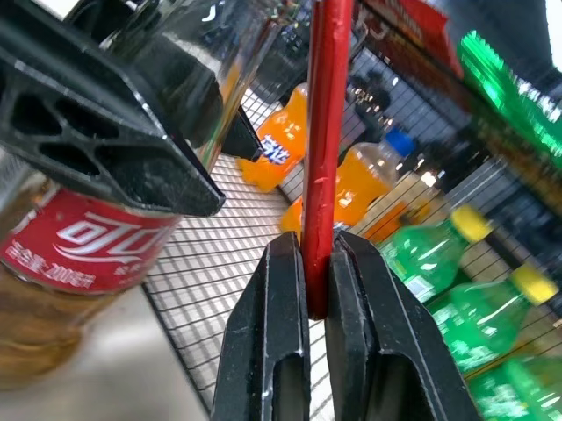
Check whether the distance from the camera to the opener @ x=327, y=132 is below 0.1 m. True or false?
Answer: true
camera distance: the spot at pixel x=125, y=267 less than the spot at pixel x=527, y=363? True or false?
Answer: true
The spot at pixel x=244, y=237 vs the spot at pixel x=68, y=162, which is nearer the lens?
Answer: spot at pixel x=68, y=162
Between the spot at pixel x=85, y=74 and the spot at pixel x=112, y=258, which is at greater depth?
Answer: spot at pixel x=112, y=258
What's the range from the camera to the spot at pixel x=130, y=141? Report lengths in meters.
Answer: 0.067
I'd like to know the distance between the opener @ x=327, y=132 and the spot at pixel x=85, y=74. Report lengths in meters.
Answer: 0.048
